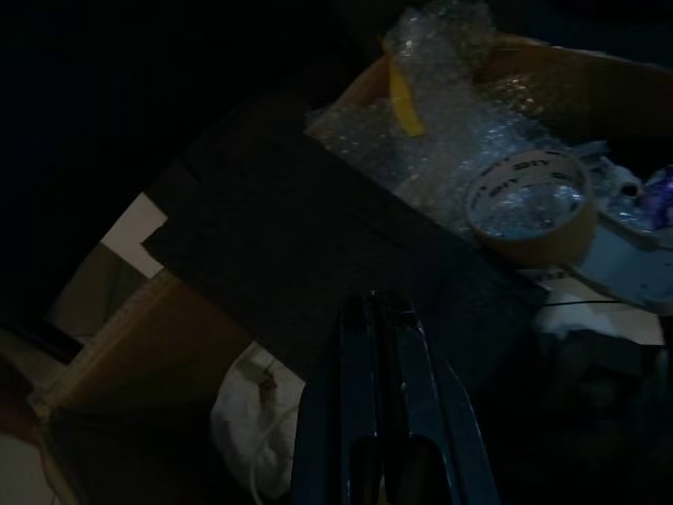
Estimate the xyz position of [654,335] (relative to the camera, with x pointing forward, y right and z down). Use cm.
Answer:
(24.0, 17.5, 4.7)

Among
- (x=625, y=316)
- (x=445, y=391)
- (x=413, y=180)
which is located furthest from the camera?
(x=413, y=180)

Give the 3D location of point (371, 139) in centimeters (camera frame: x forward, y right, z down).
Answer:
(33.7, 2.5, -8.6)

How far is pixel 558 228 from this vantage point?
24.8 cm

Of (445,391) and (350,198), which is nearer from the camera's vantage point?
(445,391)

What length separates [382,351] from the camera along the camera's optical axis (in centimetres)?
8.2

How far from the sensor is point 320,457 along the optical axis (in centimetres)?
6.8

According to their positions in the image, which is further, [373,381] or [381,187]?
[381,187]

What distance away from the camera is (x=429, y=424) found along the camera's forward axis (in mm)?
68

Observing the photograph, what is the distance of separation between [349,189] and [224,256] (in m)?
0.092

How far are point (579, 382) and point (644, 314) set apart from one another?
5.6cm

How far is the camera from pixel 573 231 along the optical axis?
252 millimetres

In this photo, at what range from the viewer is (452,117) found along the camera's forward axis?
33.6cm

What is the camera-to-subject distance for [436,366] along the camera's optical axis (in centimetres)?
7.9

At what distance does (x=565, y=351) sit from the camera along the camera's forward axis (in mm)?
241

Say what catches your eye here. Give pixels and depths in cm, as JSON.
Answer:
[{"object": "tape roll", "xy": [529, 204], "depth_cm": 28.7}]

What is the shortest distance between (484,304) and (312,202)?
0.413 feet

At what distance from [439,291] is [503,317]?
1.53 inches
